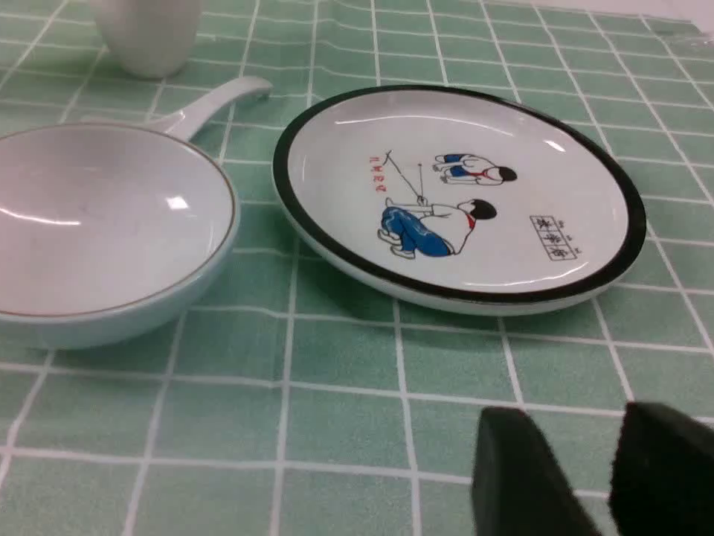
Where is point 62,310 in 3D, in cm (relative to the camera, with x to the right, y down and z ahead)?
(-12.4, 1.8, 27.9)

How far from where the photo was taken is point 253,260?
0.33 meters

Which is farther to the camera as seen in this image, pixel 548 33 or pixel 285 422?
pixel 548 33

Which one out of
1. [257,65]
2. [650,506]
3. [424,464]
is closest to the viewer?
[650,506]

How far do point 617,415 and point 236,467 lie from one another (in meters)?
0.16

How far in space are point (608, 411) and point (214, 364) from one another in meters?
0.16

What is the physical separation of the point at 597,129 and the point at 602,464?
0.27 metres

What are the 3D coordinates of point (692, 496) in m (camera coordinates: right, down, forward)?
(0.048, 0.033, 0.098)

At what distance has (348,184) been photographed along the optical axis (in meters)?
0.37

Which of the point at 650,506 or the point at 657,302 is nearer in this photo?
the point at 650,506

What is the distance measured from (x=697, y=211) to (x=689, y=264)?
54mm

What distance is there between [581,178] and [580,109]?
0.365ft

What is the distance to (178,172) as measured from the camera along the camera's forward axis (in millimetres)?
315

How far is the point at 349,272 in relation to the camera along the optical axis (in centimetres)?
30.2

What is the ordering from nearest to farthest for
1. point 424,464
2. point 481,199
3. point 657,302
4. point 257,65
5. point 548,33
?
point 424,464 → point 657,302 → point 481,199 → point 257,65 → point 548,33

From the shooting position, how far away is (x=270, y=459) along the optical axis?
0.25 metres

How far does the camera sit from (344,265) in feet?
0.99

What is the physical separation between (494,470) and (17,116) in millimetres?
387

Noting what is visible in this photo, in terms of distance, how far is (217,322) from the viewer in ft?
0.96

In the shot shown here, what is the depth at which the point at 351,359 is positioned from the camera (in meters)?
0.29

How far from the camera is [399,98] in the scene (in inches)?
16.49

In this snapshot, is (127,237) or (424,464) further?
(127,237)

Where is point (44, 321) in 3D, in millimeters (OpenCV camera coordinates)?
(-104, 18, 221)
